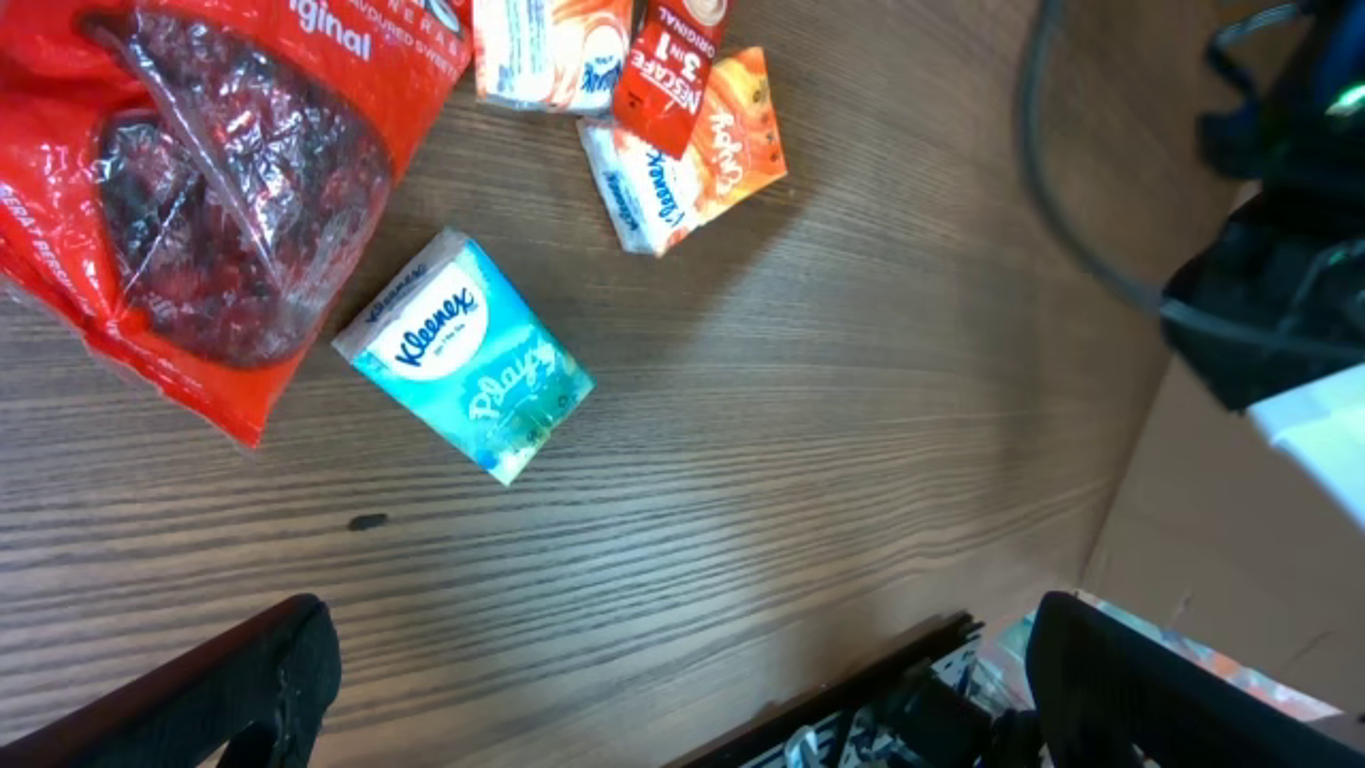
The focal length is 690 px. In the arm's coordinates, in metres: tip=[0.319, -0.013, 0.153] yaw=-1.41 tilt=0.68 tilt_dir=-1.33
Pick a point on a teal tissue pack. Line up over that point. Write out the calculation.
Teal tissue pack: at (448, 342)
Where the gripper would land: (367, 346)
Gap right in the picture ≈ 0.022 m
Gap up in the picture ≈ -0.003 m
Picture right, in the arm's axes = (cos(yaw), sin(yaw)) = (cos(-1.41), sin(-1.41)) = (0.160, -0.987)
Picture up, in the arm's axes = (-sin(yaw), cos(yaw)) = (0.987, 0.160)
Move = gap right × picture right + gap up × picture up = 0.022 × (0.160, -0.987) + (-0.003) × (0.987, 0.160) = (0.001, -0.022) m
New position = tip + move = (0.319, -0.013) + (0.001, -0.022) = (0.320, -0.035) m
Length of the move = √(0.001² + (-0.022)²) = 0.022 m
Lined up already (within 0.02 m)? 0.022 ≥ 0.02, so no
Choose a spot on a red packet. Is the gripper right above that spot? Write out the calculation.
Red packet: at (662, 88)
Where the gripper would land: (367, 346)
Gap right in the picture ≈ 0.101 m
Gap up in the picture ≈ 0.070 m
Picture right, in the arm's axes = (cos(yaw), sin(yaw)) = (cos(-1.41), sin(-1.41)) = (0.160, -0.987)
Picture up, in the arm's axes = (-sin(yaw), cos(yaw)) = (0.987, 0.160)
Move = gap right × picture right + gap up × picture up = 0.101 × (0.160, -0.987) + 0.070 × (0.987, 0.160) = (0.085, -0.088) m
New position = tip + move = (0.319, -0.013) + (0.085, -0.088) = (0.404, -0.101) m
Length of the move = √(0.085² + (-0.088)²) = 0.122 m
Lined up (within 0.02 m)? 0.122 ≥ 0.02, so no
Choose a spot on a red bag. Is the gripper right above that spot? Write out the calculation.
Red bag: at (216, 124)
Where the gripper would land: (367, 346)
Gap right in the picture ≈ -0.028 m
Gap up in the picture ≈ 0.061 m
Picture right, in the arm's axes = (cos(yaw), sin(yaw)) = (cos(-1.41), sin(-1.41)) = (0.160, -0.987)
Picture up, in the arm's axes = (-sin(yaw), cos(yaw)) = (0.987, 0.160)
Move = gap right × picture right + gap up × picture up = -0.028 × (0.160, -0.987) + 0.061 × (0.987, 0.160) = (0.056, 0.037) m
New position = tip + move = (0.319, -0.013) + (0.056, 0.037) = (0.375, 0.024) m
Length of the move = √(0.056² + 0.037²) = 0.067 m
Lined up (within 0.02 m)? 0.067 ≥ 0.02, so no
